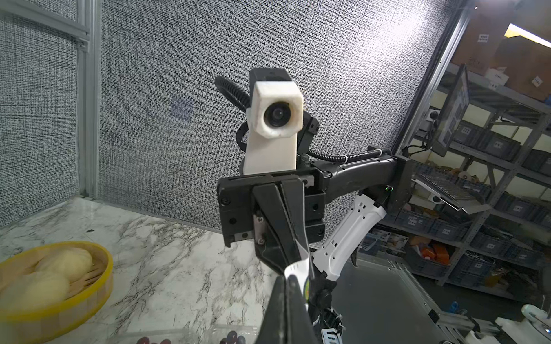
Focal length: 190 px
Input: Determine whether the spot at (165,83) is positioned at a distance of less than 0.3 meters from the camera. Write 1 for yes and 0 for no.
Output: 0
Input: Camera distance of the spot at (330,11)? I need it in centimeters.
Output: 55.7 centimeters.
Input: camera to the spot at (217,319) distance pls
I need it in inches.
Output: About 16.7 inches.
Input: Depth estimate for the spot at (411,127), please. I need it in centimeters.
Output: I'd say 63.3 centimeters.
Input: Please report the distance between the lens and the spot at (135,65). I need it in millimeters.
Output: Estimated at 590 millimeters.
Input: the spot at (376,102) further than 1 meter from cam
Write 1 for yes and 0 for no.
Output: 0
